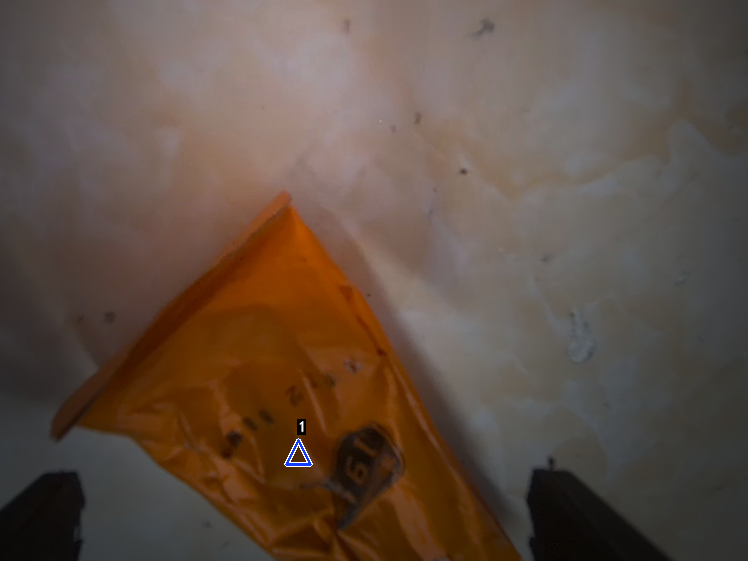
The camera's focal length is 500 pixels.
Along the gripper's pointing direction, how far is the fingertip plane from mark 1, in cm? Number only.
1.0
